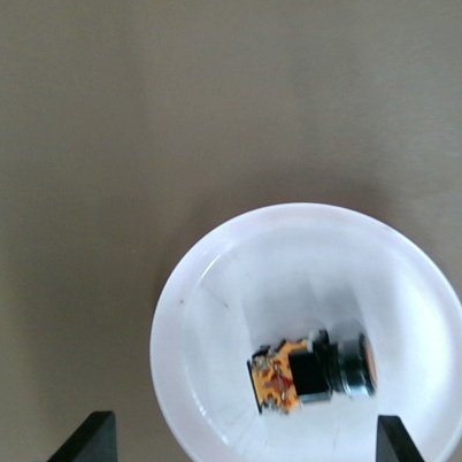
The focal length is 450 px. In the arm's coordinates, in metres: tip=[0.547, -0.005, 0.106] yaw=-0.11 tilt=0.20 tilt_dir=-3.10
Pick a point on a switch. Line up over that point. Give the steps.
Switch: pixel (313, 374)
Where the gripper would land: (288, 350)
Gap right in the image: about 0.015 m
Gap up in the image: about -0.009 m
Image right, in the arm's axes = (cos(yaw), sin(yaw)) = (cos(-0.11), sin(-0.11)) = (0.994, -0.110)
Image up, in the arm's axes = (-sin(yaw), cos(yaw)) = (0.110, 0.994)
Move = gap right * image right + gap up * image up = 0.015 * (0.994, -0.110) + (-0.009) * (0.110, 0.994) = (0.014, -0.011) m
Goal = tip + move = (0.547, -0.005) + (0.014, -0.011) = (0.561, -0.016) m
Length of the move = sqrt(0.014^2 + (-0.011)^2) = 0.018 m
Lined up already (within 0.02 m)? 0.018 < 0.02, so yes
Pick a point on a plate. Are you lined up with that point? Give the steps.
Plate: pixel (197, 320)
Where the gripper would land: (288, 350)
Gap right in the image: about -0.060 m
Gap up in the image: about 0.008 m
Image right, in the arm's axes = (cos(yaw), sin(yaw)) = (cos(-0.11), sin(-0.11)) = (0.994, -0.110)
Image up, in the arm's axes = (-sin(yaw), cos(yaw)) = (0.110, 0.994)
Move = gap right * image right + gap up * image up = -0.060 * (0.994, -0.110) + 0.008 * (0.110, 0.994) = (-0.059, 0.015) m
Goal = tip + move = (0.547, -0.005) + (-0.059, 0.015) = (0.488, 0.010) m
Length of the move = sqrt((-0.059)^2 + 0.015^2) = 0.061 m
Lined up (within 0.02 m)? 0.061 >= 0.02, so no
